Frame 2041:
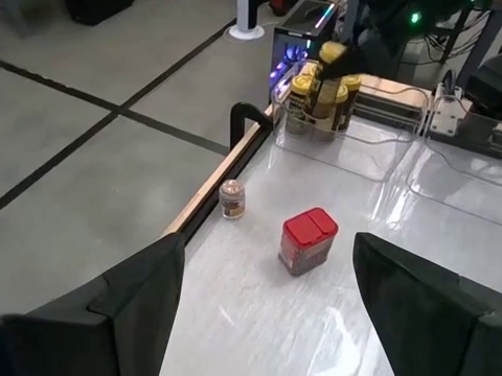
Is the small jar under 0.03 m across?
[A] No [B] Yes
A
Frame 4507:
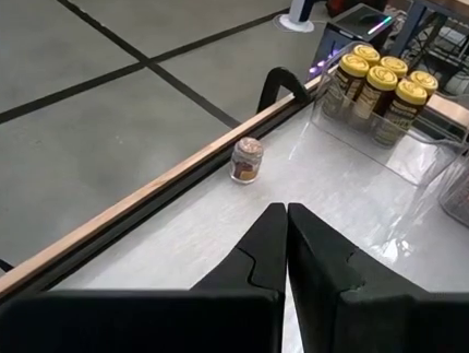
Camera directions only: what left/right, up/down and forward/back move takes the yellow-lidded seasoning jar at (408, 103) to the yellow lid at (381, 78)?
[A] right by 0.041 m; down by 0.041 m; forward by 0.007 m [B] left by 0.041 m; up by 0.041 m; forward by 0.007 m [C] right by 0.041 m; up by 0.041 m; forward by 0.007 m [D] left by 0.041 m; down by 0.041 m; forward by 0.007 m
B
